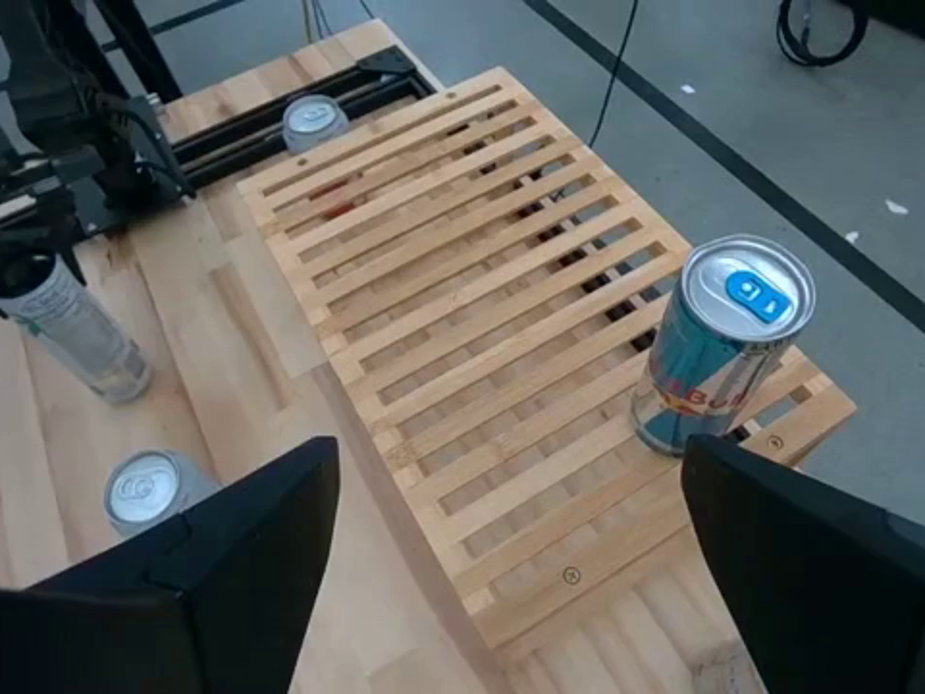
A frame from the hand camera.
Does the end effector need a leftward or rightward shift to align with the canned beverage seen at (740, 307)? Right
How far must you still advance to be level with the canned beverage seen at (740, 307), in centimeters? 14.3 centimeters
